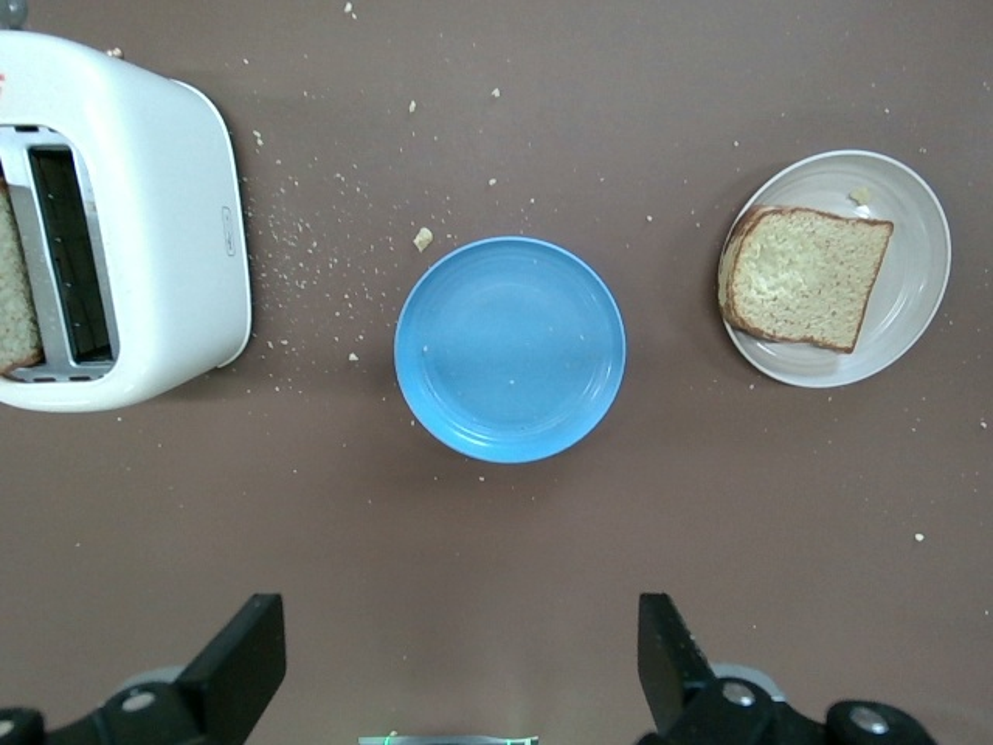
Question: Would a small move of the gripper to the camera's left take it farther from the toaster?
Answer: no

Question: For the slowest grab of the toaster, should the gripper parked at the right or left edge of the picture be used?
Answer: right

